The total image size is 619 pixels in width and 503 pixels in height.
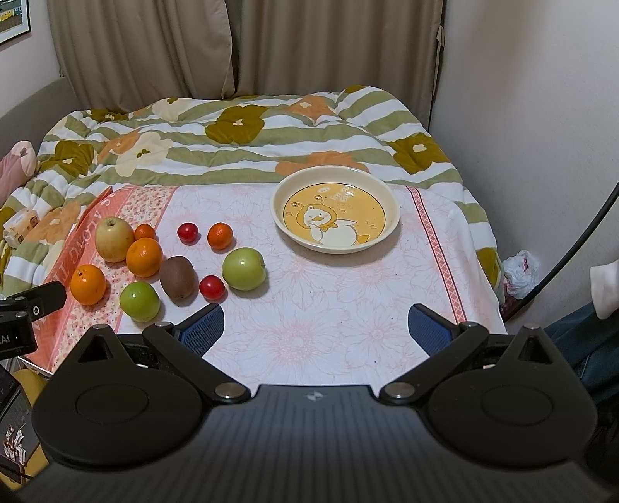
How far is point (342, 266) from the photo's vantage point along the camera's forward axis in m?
0.40

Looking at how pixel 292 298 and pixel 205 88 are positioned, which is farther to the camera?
pixel 205 88

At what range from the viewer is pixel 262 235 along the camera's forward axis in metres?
0.44

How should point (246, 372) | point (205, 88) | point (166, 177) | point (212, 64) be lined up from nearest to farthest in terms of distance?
1. point (246, 372)
2. point (166, 177)
3. point (212, 64)
4. point (205, 88)

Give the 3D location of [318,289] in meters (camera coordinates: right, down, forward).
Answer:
(0.007, 0.065, 0.372)

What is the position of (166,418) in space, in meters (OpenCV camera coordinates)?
(-0.029, 0.036, 0.043)

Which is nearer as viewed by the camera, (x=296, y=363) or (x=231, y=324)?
(x=296, y=363)

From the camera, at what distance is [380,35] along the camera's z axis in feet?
3.79

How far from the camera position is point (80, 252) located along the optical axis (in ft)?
1.29

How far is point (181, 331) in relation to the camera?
9.6 cm

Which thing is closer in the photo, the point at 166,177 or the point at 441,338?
the point at 441,338

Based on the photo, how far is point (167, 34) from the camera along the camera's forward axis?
1.05 metres

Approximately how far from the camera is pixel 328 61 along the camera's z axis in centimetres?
127.2

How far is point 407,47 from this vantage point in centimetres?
118.6

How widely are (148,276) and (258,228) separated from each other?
0.619 ft

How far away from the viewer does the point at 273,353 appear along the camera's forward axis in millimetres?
309

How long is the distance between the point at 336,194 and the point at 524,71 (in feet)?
2.67

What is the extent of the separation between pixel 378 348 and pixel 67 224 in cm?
98.4

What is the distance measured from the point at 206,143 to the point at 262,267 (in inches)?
32.69

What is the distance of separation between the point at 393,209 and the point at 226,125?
888 mm

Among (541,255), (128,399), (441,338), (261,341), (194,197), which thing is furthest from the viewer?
(541,255)

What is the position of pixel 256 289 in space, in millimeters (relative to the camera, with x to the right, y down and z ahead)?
(-75, 66, 371)

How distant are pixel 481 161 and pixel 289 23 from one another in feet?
3.54
